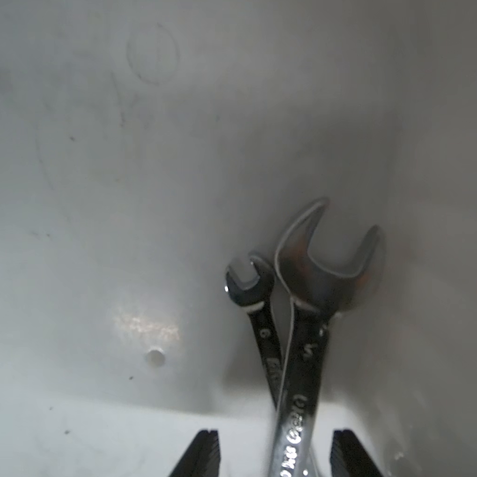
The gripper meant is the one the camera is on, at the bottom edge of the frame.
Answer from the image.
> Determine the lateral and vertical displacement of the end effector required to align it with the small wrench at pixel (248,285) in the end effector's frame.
Left: 3 mm, up: 44 mm.
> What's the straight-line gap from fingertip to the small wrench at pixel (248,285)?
Roughly 47 mm.
